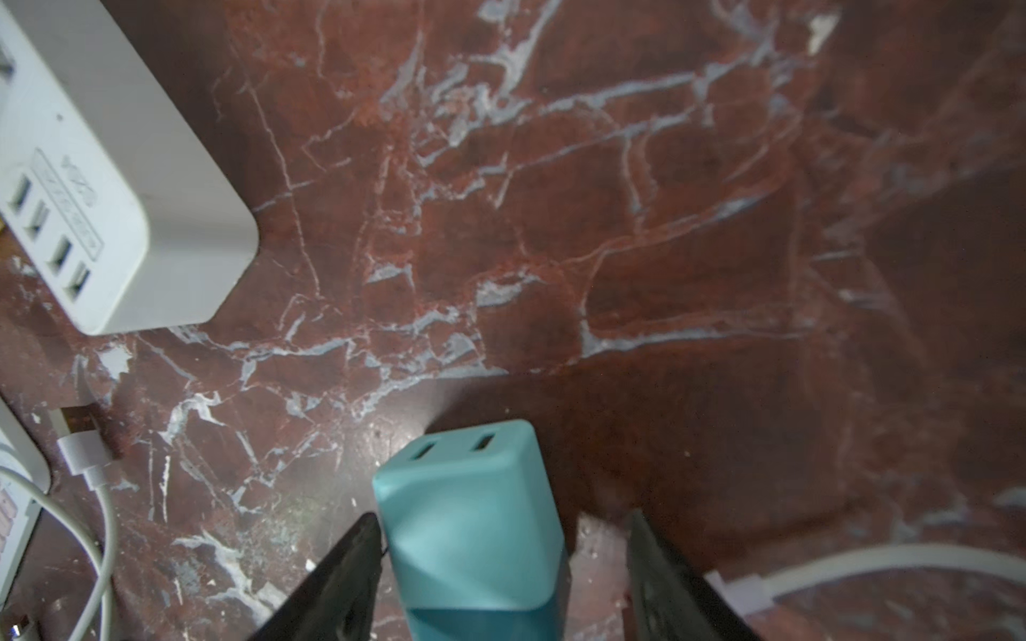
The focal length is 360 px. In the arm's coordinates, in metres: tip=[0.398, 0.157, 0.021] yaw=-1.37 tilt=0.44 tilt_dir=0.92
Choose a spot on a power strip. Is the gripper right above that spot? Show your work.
Power strip: at (130, 221)
Where the gripper would land: (503, 528)
Gap right in the image ≈ -0.095 m
Gap up in the image ≈ 0.073 m
Image right, in the arm's axes = (cos(yaw), sin(yaw)) = (cos(-1.37), sin(-1.37)) = (0.199, -0.980)
Image up, in the arm's axes = (-sin(yaw), cos(yaw)) = (0.980, 0.199)
Move = gap right × image right + gap up × image up = -0.095 × (0.199, -0.980) + 0.073 × (0.980, 0.199) = (0.053, 0.108) m
Target = tip + move = (0.398, 0.157) + (0.053, 0.108) = (0.451, 0.265) m
Distance to move = √(0.053² + 0.108²) = 0.120 m
Lined up (within 0.02 m)? 0.120 ≥ 0.02, so no
